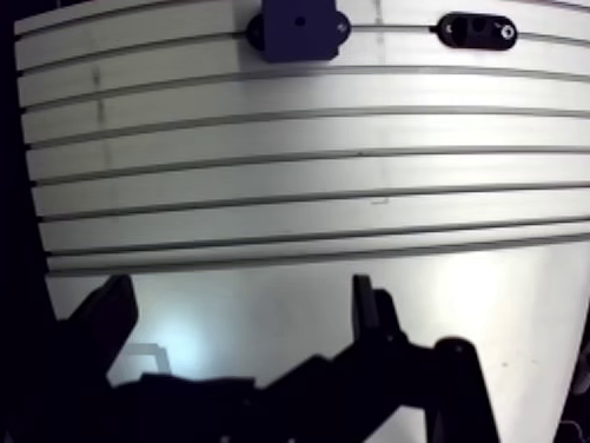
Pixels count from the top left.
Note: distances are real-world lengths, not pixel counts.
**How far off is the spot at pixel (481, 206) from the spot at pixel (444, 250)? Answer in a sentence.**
The real-world distance between the spot at pixel (444, 250) and the spot at pixel (481, 206) is approximately 75 mm.

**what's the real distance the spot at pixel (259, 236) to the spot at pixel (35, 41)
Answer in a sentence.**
The direct distance between the spot at pixel (259, 236) and the spot at pixel (35, 41) works out to 396 mm.

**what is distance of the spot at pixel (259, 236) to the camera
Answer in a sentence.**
Looking through the camera, the spot at pixel (259, 236) is about 559 mm away.

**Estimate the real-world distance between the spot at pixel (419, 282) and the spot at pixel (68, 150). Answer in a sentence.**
The segment joining the spot at pixel (419, 282) and the spot at pixel (68, 150) has a length of 486 mm.

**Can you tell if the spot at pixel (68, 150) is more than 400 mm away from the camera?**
Yes

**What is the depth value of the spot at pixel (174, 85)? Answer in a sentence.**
In this image, the depth of the spot at pixel (174, 85) is roughly 513 mm.

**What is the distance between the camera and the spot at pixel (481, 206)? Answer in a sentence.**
The spot at pixel (481, 206) is at a depth of 549 mm.

